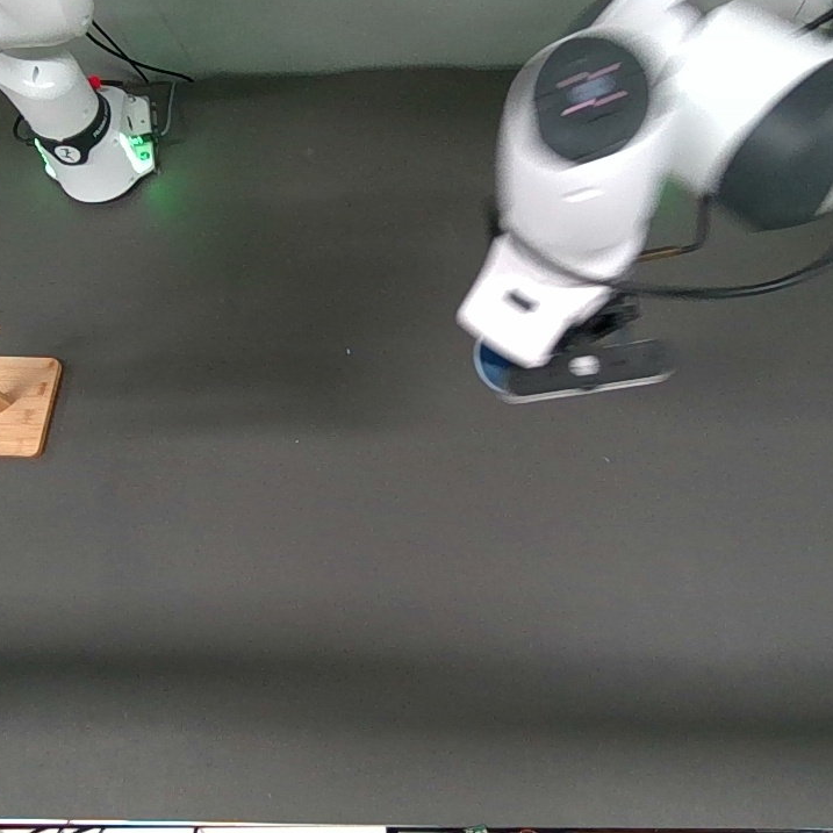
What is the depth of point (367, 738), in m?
0.964
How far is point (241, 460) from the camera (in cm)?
110.3
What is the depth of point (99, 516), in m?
1.072
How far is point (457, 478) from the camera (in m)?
1.079
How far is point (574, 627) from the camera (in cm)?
100.0
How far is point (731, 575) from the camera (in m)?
1.009
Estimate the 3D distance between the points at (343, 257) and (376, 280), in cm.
6.9
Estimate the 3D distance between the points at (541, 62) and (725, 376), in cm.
84.5
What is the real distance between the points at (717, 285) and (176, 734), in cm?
100.9
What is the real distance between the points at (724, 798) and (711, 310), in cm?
67.0
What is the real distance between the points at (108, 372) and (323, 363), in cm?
33.0
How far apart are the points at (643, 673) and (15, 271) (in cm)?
111.9
